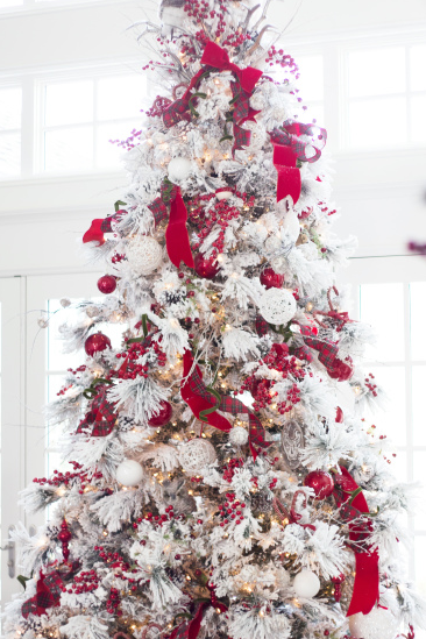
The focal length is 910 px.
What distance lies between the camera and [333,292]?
2998 mm

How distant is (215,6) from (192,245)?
80 centimetres

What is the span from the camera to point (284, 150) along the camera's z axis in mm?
2803

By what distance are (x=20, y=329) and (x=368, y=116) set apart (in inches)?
75.9

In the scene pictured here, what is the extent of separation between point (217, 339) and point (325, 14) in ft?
6.38

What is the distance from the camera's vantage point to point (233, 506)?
2662mm

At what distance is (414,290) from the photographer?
12.8 ft

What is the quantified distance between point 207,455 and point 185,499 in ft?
0.65

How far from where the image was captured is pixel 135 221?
9.53 feet

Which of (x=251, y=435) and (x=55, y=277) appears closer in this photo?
(x=251, y=435)

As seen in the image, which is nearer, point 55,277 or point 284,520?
point 284,520

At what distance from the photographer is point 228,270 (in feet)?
9.11

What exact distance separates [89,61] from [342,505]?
263 centimetres

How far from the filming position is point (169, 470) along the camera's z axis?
2.78 m

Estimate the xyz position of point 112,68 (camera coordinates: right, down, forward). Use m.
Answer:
(-0.49, -1.23, 4.45)

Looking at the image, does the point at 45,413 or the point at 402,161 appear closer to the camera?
the point at 45,413

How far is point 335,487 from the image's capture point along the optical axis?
110 inches

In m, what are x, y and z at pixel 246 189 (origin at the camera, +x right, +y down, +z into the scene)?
(0.10, -0.41, 2.86)

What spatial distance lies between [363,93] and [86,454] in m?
2.21

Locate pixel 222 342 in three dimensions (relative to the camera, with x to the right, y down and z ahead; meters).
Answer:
(0.03, 0.07, 2.74)

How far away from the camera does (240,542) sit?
8.64 ft
